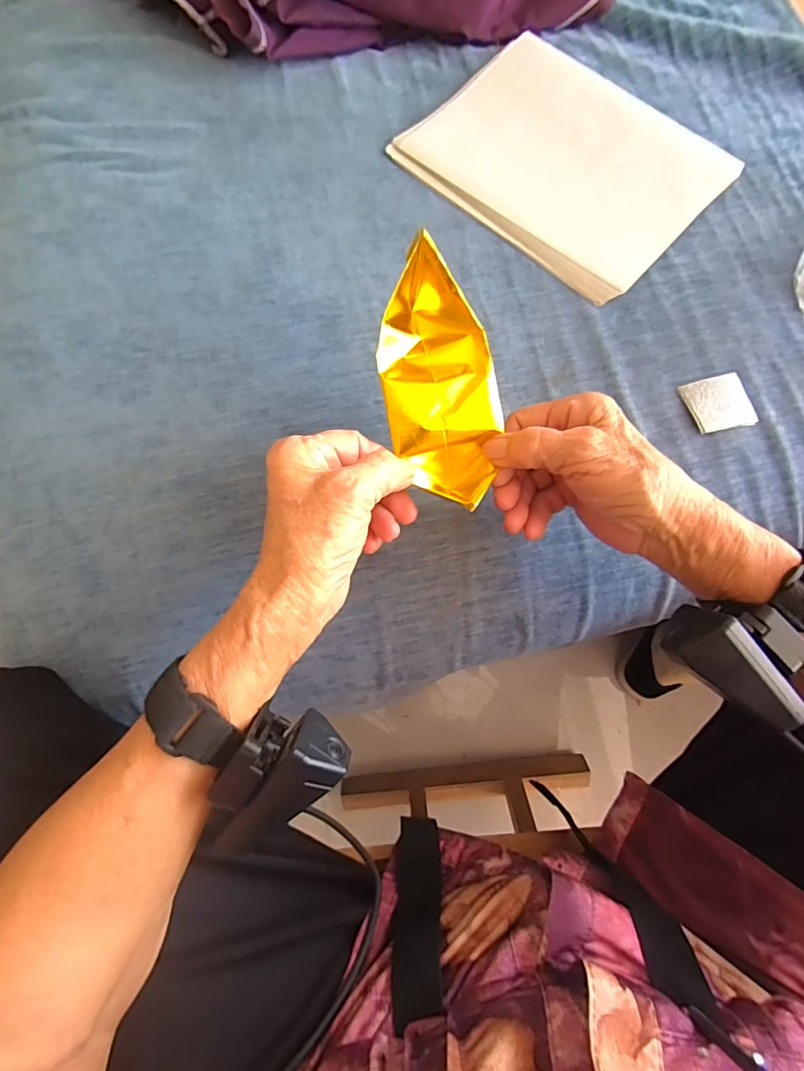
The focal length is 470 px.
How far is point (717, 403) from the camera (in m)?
0.349
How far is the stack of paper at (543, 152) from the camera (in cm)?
42.3
